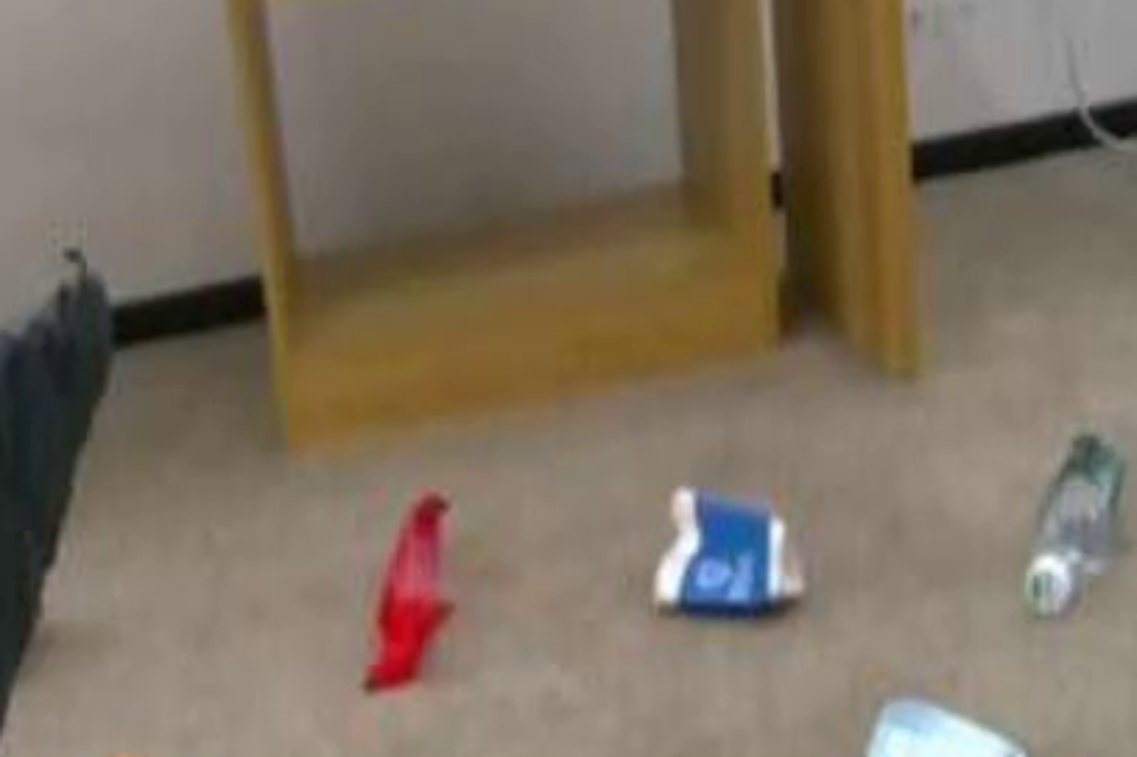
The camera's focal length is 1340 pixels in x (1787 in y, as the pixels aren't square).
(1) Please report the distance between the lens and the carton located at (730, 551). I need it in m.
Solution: about 1.084 metres
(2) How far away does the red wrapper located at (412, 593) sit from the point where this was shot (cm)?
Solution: about 112.9 centimetres
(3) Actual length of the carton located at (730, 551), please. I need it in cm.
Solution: about 10.8 centimetres
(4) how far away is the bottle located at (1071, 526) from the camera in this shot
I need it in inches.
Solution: about 41.4 inches
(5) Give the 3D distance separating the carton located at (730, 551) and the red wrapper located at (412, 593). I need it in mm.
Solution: about 269 millimetres
